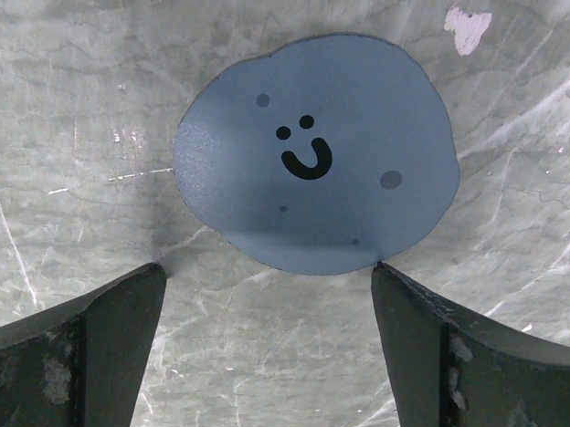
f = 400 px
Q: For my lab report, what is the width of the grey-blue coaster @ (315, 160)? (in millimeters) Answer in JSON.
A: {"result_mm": 84}
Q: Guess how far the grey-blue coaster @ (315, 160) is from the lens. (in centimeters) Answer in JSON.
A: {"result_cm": 11.8}
